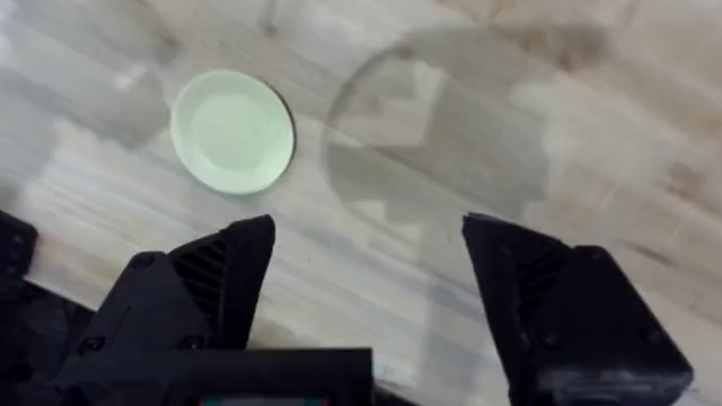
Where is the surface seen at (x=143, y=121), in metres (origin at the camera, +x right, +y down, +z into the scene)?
(-0.210, -0.072, 0.389)

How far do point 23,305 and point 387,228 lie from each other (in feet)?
5.493

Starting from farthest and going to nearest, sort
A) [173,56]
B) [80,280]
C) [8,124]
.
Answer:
[80,280] → [8,124] → [173,56]

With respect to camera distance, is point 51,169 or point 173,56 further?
point 51,169

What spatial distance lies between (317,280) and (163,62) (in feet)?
0.830

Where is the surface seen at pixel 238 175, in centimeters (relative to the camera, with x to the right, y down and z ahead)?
(-12.1, -2.1, 39.2)

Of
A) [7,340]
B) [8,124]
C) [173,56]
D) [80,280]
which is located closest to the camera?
[173,56]

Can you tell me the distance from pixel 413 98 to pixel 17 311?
177.6 centimetres

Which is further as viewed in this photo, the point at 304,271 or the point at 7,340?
the point at 7,340

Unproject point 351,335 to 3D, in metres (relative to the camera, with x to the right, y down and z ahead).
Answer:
(-0.016, 0.150, 0.447)

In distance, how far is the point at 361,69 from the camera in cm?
36.0

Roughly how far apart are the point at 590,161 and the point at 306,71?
266 mm

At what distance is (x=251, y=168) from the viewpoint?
389mm

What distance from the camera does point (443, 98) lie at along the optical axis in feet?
1.188

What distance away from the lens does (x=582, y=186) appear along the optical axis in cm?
37.7

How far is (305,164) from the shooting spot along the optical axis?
390 mm

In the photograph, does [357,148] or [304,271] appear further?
[304,271]

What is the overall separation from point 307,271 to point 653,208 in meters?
0.335

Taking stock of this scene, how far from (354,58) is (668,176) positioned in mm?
298

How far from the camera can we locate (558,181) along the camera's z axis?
37.7cm

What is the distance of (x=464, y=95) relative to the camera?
360 mm

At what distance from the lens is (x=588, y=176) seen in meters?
0.374

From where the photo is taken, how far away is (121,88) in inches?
15.00
